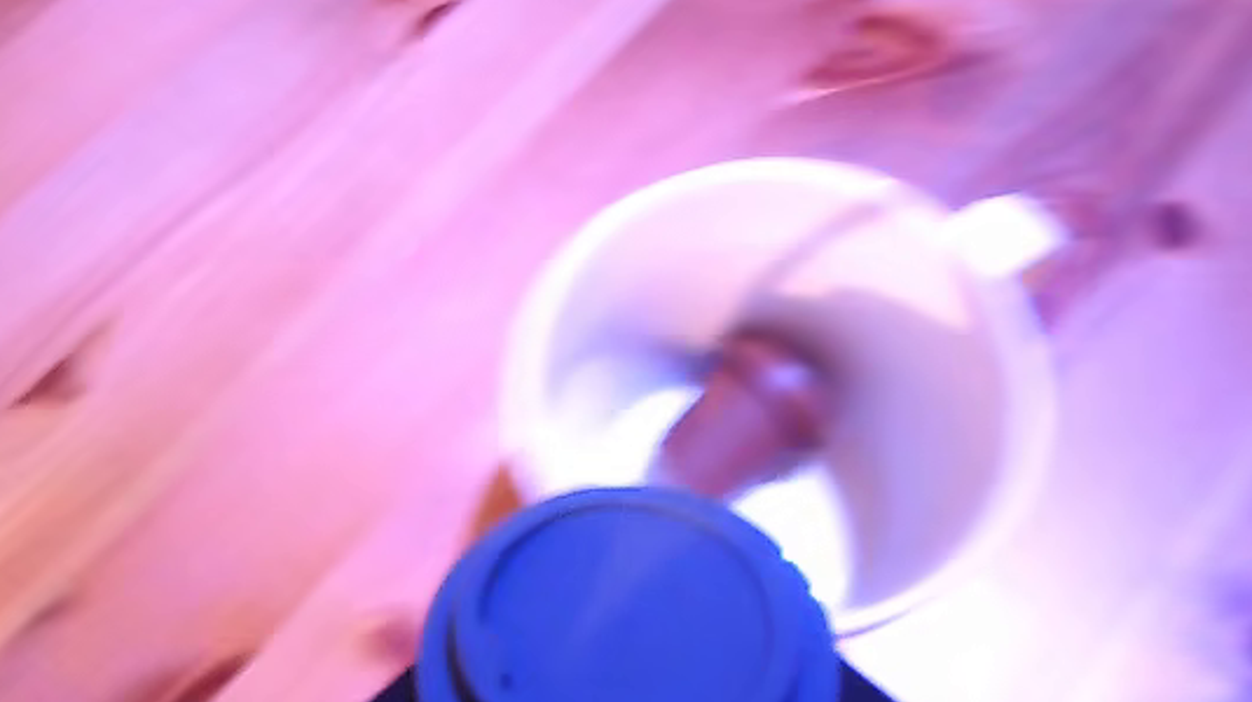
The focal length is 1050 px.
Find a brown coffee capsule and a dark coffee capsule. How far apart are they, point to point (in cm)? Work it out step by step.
Brown coffee capsule: pixel (754, 417), depth: about 22.1 cm
Dark coffee capsule: pixel (626, 665), depth: about 7.8 cm
Offset across the image: about 3.6 cm
Depth offset = 22.1 - 7.8 = 14.3 cm
Total distance = sqrt(offset across the image^2 + depth offset^2) = sqrt(3.6^2 + 14.3^2) = 14.7 cm
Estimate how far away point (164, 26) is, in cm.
30.5
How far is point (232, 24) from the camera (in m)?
0.30
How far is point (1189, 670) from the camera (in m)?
0.22
